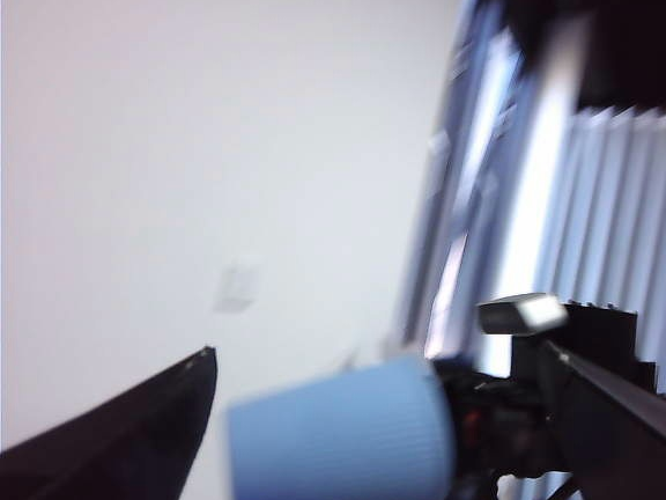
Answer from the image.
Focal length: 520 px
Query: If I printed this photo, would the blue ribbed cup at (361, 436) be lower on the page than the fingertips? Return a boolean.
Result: true
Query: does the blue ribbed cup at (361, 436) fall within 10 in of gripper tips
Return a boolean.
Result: true
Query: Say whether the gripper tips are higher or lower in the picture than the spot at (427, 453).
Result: higher
